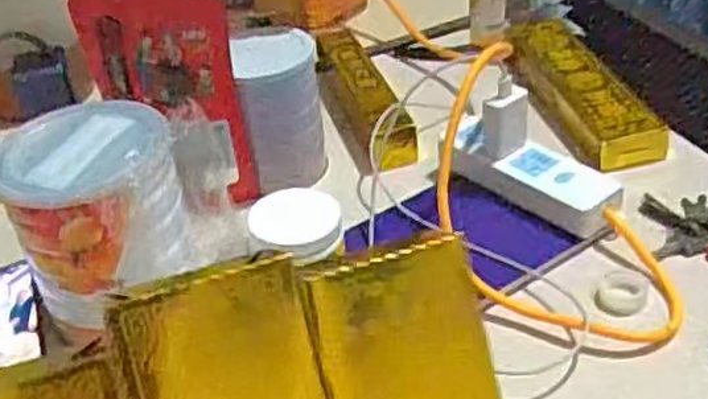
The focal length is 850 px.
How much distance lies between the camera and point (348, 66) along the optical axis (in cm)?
94.2

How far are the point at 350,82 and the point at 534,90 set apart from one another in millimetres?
195

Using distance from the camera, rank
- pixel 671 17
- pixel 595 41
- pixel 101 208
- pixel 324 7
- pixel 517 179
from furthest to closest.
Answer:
pixel 595 41 → pixel 671 17 → pixel 324 7 → pixel 517 179 → pixel 101 208

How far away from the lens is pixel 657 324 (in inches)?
25.12

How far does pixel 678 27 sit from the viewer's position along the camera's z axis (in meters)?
1.499

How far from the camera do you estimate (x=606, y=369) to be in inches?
24.03

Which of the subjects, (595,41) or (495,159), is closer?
(495,159)

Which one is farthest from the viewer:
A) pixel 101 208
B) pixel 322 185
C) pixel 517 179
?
pixel 322 185

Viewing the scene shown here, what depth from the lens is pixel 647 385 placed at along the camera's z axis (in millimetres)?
595

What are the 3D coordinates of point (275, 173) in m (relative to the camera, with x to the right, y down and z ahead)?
(-0.075, -0.024, 0.810)

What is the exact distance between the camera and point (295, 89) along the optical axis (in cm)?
77.8

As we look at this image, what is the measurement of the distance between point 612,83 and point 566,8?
35.40 inches

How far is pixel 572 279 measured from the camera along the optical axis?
0.684m

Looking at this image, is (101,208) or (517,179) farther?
(517,179)

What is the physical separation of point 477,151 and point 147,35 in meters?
0.311

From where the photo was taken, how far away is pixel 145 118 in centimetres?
63.8

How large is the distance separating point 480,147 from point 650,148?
6.49 inches

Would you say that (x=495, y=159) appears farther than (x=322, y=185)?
No

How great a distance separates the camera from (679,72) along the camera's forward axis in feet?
4.958

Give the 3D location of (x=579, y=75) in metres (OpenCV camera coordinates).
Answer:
(0.232, -0.127, 0.879)

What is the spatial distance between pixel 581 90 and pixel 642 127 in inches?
3.39

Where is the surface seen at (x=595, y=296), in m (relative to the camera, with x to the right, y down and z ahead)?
(0.188, 0.076, 0.666)

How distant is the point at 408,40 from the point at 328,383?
0.772 metres
